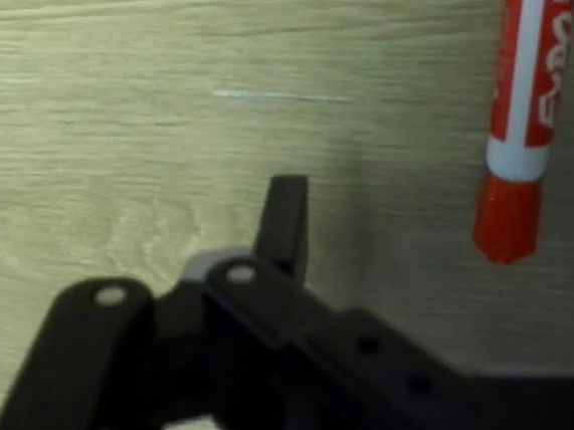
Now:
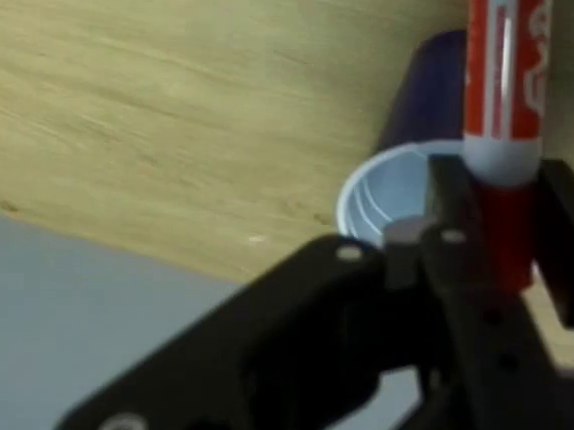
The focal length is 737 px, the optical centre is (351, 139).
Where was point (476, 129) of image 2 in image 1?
moved
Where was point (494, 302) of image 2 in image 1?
on the gripper
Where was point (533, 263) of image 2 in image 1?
on the gripper
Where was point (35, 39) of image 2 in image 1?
out of view
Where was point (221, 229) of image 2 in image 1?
out of view
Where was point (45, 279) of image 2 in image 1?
out of view
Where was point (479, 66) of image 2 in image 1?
moved
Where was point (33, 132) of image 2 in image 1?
out of view
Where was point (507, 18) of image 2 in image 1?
moved
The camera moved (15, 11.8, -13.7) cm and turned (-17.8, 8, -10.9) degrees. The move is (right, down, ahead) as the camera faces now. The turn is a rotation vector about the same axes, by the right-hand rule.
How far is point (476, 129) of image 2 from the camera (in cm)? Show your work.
Match in image 1: it moved, so can't triangulate
Depth by eye: about 15.7 cm
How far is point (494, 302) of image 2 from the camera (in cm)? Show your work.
Match in image 1: it moves with the camera, so can't triangulate
Depth by eye: about 10.1 cm
